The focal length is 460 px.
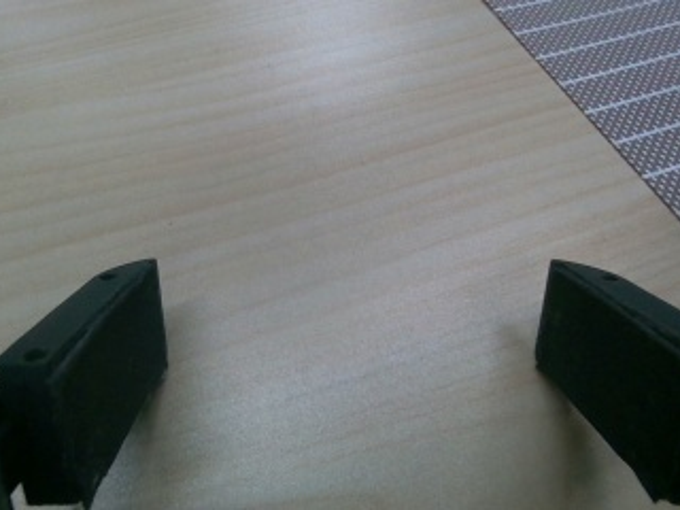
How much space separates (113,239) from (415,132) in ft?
0.288

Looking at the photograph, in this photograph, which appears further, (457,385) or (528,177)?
(528,177)

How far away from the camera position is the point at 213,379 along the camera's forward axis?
98 mm

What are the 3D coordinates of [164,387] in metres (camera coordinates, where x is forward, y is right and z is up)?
(0.096, -0.038, -0.028)

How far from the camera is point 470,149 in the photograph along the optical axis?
0.134 meters

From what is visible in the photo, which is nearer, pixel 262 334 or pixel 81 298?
pixel 81 298

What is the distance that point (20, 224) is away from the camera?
0.113 metres

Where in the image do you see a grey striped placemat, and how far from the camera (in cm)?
[664,96], 14.9 cm

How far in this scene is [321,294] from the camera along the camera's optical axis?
109mm

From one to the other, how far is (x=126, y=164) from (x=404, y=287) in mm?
82

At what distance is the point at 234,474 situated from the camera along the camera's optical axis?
89mm

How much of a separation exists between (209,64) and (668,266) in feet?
0.461

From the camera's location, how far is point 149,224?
11.5 cm

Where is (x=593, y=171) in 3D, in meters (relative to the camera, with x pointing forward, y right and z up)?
(0.133, 0.070, 0.023)

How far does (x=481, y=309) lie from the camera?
0.362 feet

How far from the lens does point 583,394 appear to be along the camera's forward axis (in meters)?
0.081

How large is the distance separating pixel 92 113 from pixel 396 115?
0.090 meters

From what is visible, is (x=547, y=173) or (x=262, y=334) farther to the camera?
(x=547, y=173)
